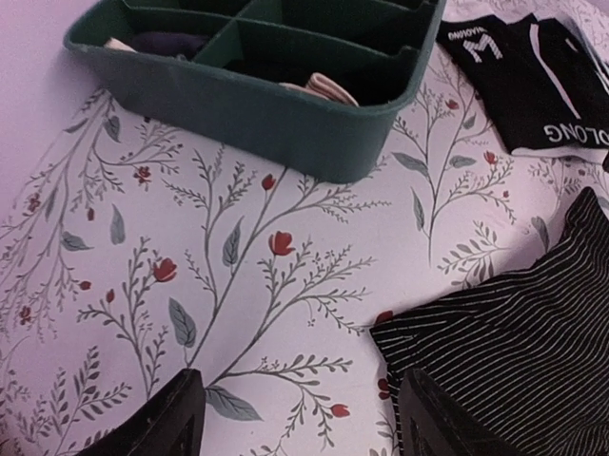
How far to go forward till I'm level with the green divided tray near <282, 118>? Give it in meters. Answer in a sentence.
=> Looking down the gripper's axis, the fingertips are behind the green divided tray near <282, 118> by 0.092 m.
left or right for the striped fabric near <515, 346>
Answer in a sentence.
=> The side of the gripper that the striped fabric near <515, 346> is on is the right.
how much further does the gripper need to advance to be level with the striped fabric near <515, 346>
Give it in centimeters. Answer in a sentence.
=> The striped fabric near <515, 346> lies ahead of the gripper tips, along the gripper axis, by 4.5 cm.
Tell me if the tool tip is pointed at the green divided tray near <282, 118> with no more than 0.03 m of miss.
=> No.
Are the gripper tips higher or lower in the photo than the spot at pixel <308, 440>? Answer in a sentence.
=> The gripper tips are higher in the photo.
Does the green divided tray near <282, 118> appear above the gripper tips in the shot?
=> Yes.
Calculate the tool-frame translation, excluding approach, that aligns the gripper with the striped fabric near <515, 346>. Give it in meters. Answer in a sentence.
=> To center the striped fabric near <515, 346> on the tool axis, the gripper moves 0.125 m right and 0.044 m down.
